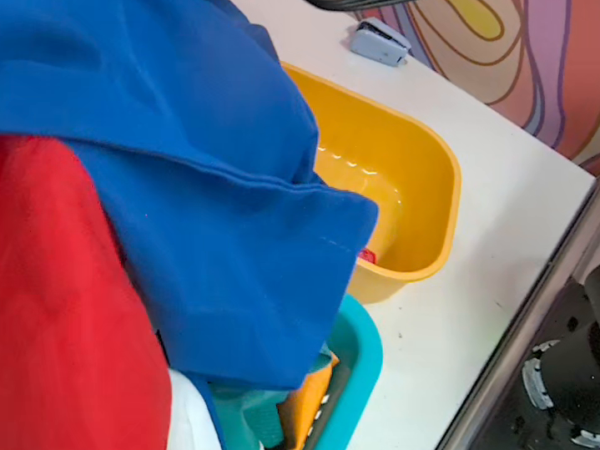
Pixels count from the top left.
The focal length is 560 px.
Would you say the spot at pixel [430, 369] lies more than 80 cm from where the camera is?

no

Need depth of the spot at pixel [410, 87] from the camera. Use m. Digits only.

0.669

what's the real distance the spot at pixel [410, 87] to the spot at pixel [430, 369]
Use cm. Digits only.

30.7

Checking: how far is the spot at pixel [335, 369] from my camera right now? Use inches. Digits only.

13.7

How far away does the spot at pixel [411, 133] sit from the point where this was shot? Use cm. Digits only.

53.5

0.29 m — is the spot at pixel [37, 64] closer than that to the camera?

yes

